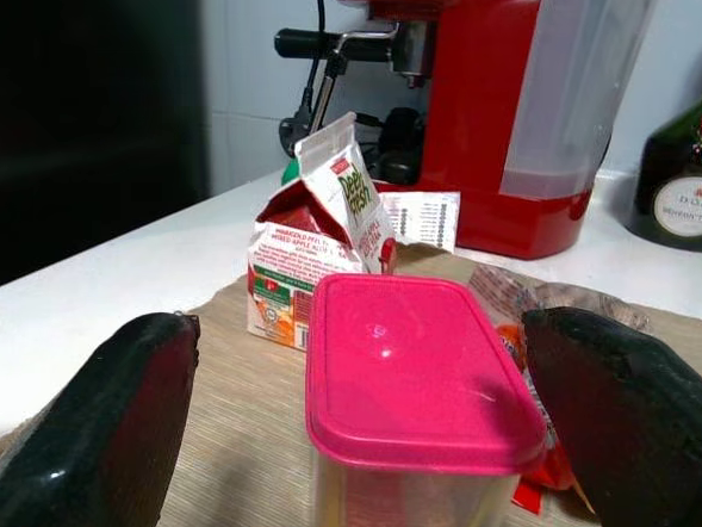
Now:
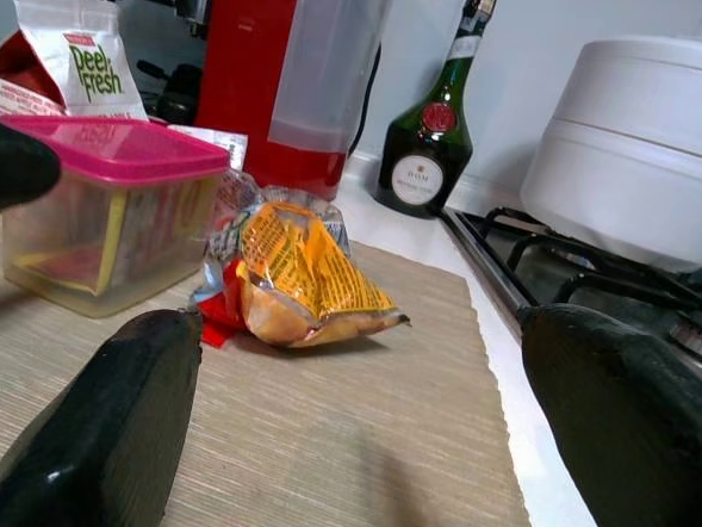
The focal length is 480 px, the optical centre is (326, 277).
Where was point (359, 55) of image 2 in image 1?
[611, 78]
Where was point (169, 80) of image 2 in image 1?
[384, 126]
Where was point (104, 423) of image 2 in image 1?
on the gripper
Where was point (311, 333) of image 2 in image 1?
hidden
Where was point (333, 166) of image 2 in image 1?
[577, 207]
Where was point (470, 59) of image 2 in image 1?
out of view
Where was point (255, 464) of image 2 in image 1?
out of view
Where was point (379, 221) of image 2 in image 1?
[641, 263]
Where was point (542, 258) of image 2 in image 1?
out of view
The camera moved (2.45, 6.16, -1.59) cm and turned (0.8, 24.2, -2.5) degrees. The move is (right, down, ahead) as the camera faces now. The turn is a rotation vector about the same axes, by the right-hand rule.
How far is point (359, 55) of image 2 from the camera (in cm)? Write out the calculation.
Same point in image 1: (611, 78)
Lens distortion: small
With the camera's turn undone = (611, 78) rotated by (-0.8, -24.2, 2.5) degrees = (387, 119)
Shift in y = 119 - 55 = 64 px
Pixels from centre = 119 - 277 = -158 px
Depth = (focal length × move down - pixels from centre × move ahead) / shift = (480 × 6.16 - (-158) × (-1.59)) / 64 = (2956.8 - 251.22) / 64 = 2705.58 / 64 = 42.3 cm
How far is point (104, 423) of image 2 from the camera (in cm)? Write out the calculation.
Same point in image 1: it moves with the camera, so can't triangulate
Estimated depth ≈ 5.8 cm
